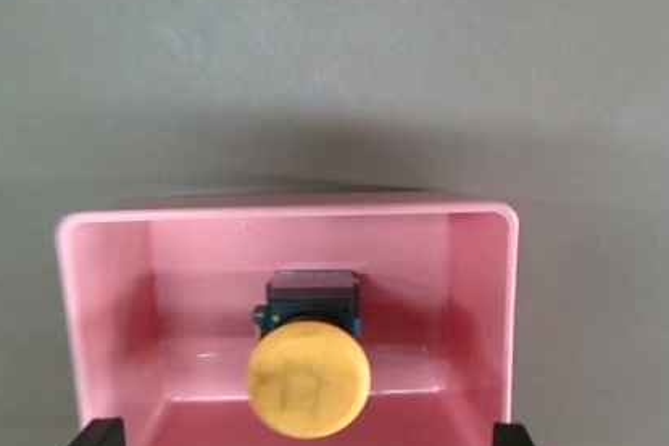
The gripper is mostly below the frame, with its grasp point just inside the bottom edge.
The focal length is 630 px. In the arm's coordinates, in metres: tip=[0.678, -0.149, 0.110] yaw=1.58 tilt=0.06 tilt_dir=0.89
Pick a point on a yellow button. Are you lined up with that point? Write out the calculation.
Yellow button: at (308, 377)
Going straight down, the gripper lands at: (315, 390)
Error right in the picture: about -0.002 m
Error up in the picture: about 0.004 m
Picture right, in the arm's axes = (cos(yaw), sin(yaw)) = (cos(1.58), sin(1.58)) = (-0.009, 1.000)
Picture up, in the arm's axes = (-sin(yaw), cos(yaw)) = (-1.000, -0.009)
Move = error right * picture right + error up * picture up = -0.002 * (-0.009, 1.000) + 0.004 * (-1.000, -0.009) = (-0.004, -0.002) m
Goal = tip + move = (0.678, -0.149) + (-0.004, -0.002) = (0.674, -0.151) m
Length of the move = sqrt((-0.004)^2 + (-0.002)^2) = 0.004 m
Lined up (within 0.02 m)? 0.004 < 0.02, so yes
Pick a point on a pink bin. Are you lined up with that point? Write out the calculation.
Pink bin: at (94, 321)
Going straight down, the gripper lands at: (315, 390)
Error right in the picture: about -0.072 m
Error up in the picture: about 0.018 m
Picture right, in the arm's axes = (cos(yaw), sin(yaw)) = (cos(1.58), sin(1.58)) = (-0.009, 1.000)
Picture up, in the arm's axes = (-sin(yaw), cos(yaw)) = (-1.000, -0.009)
Move = error right * picture right + error up * picture up = -0.072 * (-0.009, 1.000) + 0.018 * (-1.000, -0.009) = (-0.017, -0.072) m
Goal = tip + move = (0.678, -0.149) + (-0.017, -0.072) = (0.661, -0.221) m
Length of the move = sqrt((-0.017)^2 + (-0.072)^2) = 0.074 m
Lined up (within 0.02 m)? 0.074 >= 0.02, so no
